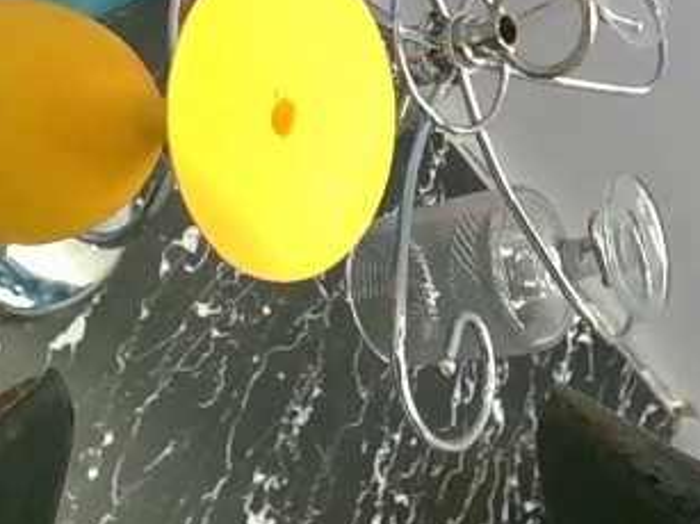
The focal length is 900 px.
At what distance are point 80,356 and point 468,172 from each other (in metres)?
0.428

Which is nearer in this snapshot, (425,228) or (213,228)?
(213,228)

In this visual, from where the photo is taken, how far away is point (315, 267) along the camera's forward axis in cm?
21.3

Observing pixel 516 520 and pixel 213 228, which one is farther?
pixel 516 520

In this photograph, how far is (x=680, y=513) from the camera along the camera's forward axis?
0.093m

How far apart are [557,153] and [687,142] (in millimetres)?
113

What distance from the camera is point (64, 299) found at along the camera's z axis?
508 mm

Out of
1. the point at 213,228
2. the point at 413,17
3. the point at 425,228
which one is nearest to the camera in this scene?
the point at 213,228

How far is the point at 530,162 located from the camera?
851 mm

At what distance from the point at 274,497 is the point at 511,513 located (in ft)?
0.963

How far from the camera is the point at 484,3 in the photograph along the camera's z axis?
30.0 cm

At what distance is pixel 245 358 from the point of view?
62.1 centimetres

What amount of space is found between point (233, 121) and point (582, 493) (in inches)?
4.33

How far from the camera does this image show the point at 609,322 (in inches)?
13.13

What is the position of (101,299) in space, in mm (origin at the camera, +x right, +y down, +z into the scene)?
(-153, 23, 544)

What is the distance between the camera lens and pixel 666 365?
3.428 feet

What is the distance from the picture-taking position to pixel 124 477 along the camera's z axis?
0.543m

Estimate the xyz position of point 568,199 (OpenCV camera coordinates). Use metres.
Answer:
(0.210, -0.060, 0.872)

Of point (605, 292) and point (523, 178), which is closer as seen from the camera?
point (605, 292)

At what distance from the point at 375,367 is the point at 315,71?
520 millimetres

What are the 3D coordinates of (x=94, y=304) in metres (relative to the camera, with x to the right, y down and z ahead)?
(-0.157, 0.026, 0.541)

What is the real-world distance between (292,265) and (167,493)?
40.0cm

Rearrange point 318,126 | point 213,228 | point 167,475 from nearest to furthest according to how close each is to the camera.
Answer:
point 213,228 → point 318,126 → point 167,475
